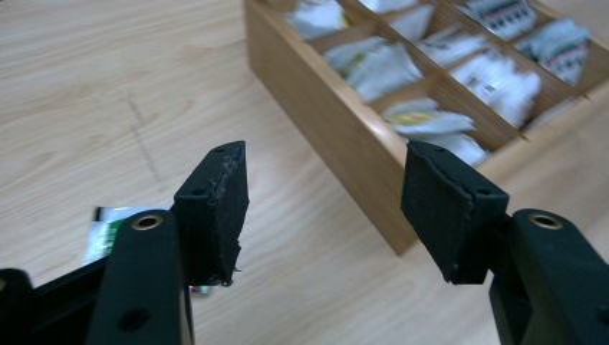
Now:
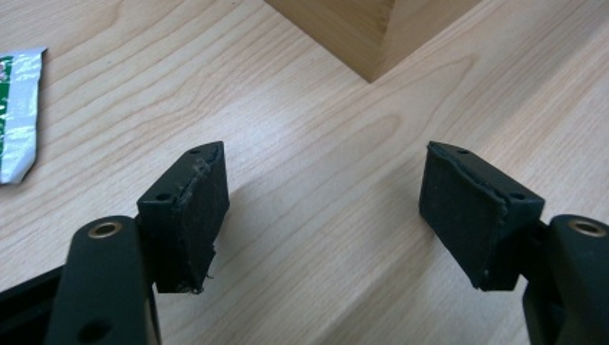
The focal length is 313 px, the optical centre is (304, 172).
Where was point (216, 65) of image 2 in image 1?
[311, 228]
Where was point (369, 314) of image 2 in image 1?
out of view
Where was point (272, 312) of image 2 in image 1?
out of view
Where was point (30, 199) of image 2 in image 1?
[209, 300]
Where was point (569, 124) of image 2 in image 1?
hidden
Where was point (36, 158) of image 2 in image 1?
hidden
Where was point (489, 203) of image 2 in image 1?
on the gripper
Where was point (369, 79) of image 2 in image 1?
[399, 254]
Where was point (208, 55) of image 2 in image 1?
[307, 220]
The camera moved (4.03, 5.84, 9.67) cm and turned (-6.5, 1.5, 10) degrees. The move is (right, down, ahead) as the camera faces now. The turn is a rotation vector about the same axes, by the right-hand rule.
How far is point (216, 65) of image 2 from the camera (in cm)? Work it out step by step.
Same point in image 1: (311, 228)
Lens distortion: small
With the camera's turn undone = (311, 228) rotated by (6.5, -1.5, -10) degrees = (309, 191)
Shift in y = 191 - 65 = 126 px
Pixels from centre = 191 - 172 = 19 px
Depth = (focal length * move down - pixels from centre * move ahead) / shift = (313 * 5.84 - 19 * 9.67) / 126 = (1827.92 - 183.73) / 126 = 1644.19 / 126 = 13.0 cm
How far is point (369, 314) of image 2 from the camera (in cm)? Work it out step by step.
Same point in image 1: out of view, so can't triangulate
Depth by eye ~ 9.2 cm
